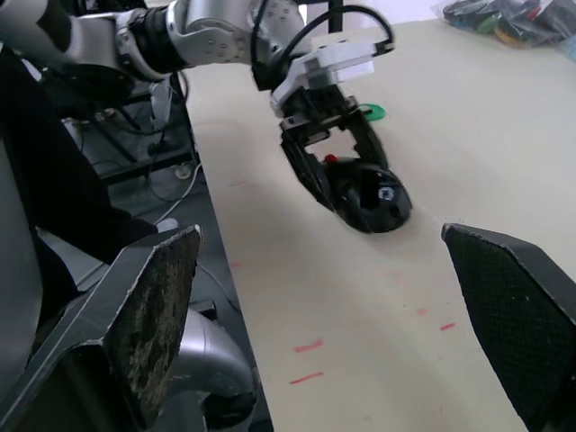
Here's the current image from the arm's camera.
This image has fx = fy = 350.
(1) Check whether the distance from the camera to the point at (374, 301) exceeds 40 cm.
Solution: no
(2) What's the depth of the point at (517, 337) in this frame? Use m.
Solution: 0.07 m
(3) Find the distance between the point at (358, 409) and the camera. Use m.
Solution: 0.21 m
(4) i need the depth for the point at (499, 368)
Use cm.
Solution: 8 cm
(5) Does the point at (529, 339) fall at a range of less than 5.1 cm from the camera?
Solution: no
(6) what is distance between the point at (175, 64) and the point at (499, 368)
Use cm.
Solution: 36 cm
